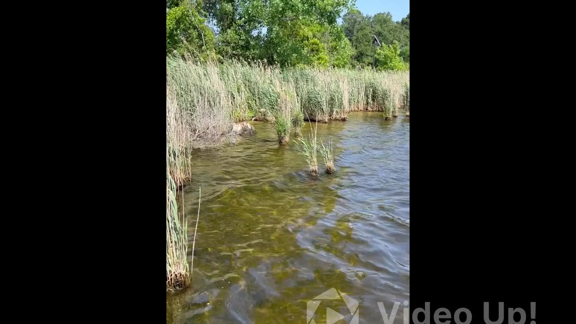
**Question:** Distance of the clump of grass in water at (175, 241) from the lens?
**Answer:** Roughly 462.9 cm.

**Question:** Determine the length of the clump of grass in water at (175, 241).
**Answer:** Roughly 100.0 cm.

